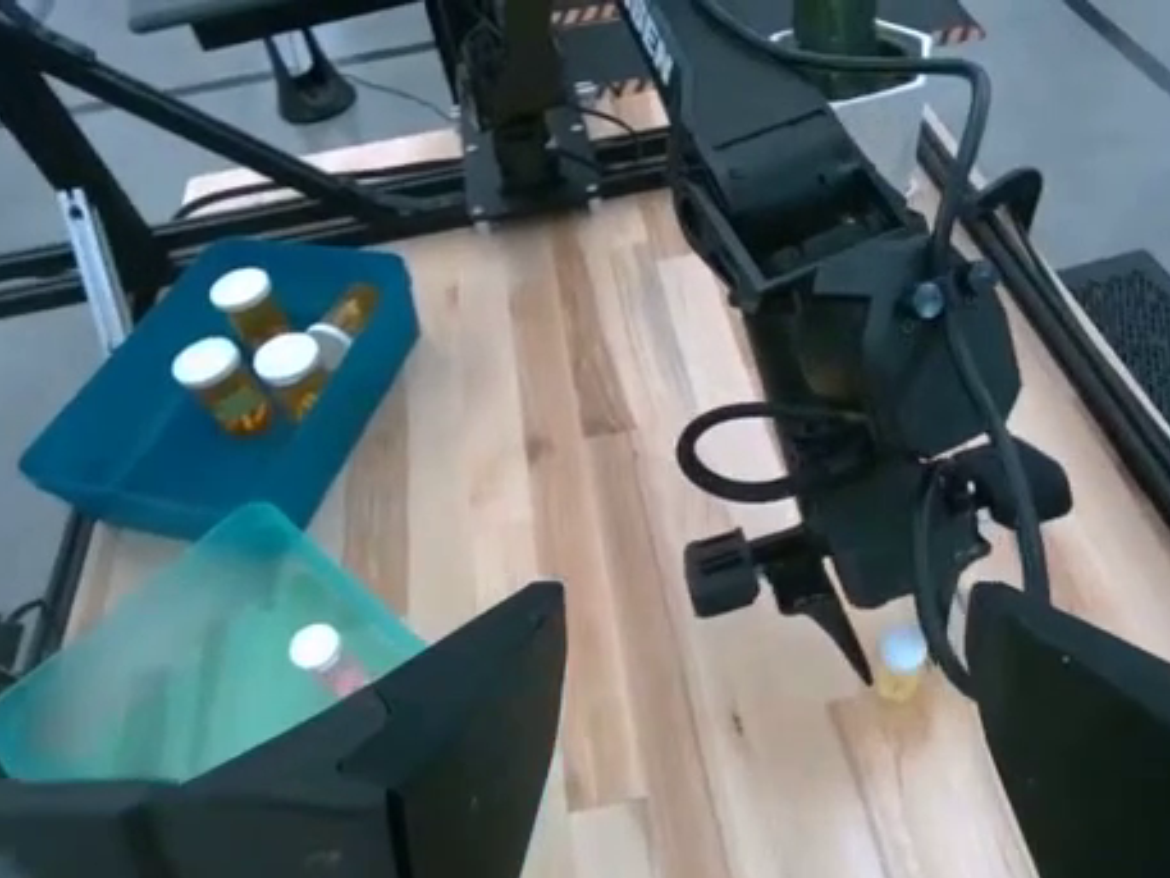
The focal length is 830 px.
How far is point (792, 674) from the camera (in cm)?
49.7
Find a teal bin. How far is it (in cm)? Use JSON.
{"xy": [172, 689], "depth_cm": 52.1}
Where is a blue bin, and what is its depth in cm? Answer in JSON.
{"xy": [134, 456], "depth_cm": 63.8}
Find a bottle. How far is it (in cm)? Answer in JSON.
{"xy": [206, 369], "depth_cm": 60.2}
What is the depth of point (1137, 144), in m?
2.333
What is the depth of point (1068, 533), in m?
0.540
